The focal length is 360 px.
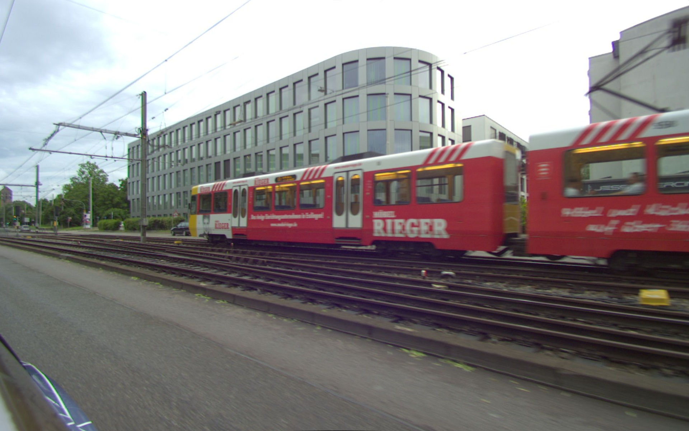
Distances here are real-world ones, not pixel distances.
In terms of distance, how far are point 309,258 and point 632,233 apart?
369 inches

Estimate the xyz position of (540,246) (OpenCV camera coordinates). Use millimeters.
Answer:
(5202, 795, 9234)

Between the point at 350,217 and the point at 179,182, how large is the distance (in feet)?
179

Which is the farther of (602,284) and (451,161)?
(451,161)

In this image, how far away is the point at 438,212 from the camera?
10.5m

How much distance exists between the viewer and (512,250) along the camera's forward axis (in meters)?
9.19

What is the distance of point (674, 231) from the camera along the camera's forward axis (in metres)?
7.13

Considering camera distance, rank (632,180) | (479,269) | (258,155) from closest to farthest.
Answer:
(632,180)
(479,269)
(258,155)

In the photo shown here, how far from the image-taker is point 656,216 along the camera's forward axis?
24.0ft

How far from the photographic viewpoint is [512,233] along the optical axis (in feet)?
30.0

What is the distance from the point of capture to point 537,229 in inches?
361

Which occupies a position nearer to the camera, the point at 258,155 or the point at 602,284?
the point at 602,284

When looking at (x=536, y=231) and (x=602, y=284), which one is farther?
(x=536, y=231)

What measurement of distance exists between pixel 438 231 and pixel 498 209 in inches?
71.1

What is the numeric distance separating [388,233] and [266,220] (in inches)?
264

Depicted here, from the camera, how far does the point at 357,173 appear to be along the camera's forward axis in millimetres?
12712

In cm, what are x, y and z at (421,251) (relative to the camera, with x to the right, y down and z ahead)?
(259, 113, 1132)

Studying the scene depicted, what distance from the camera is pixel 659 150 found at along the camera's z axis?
9.11 meters

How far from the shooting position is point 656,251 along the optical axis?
7.30 m

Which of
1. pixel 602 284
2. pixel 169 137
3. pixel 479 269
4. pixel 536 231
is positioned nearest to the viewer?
pixel 602 284

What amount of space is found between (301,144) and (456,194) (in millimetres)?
32207

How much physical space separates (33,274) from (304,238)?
858 cm

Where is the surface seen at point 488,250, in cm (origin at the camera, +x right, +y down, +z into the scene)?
(406, 97, 974)
